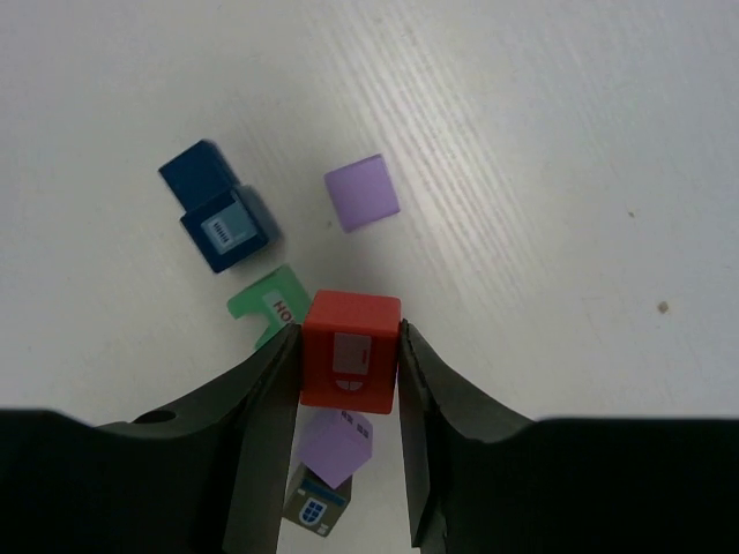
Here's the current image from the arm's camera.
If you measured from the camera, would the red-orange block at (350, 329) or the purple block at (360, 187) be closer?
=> red-orange block
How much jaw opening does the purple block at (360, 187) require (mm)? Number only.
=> 30
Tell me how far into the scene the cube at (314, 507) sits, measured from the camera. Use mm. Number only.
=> 243
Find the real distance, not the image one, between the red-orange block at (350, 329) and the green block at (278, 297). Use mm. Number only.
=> 94
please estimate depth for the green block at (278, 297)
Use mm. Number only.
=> 219
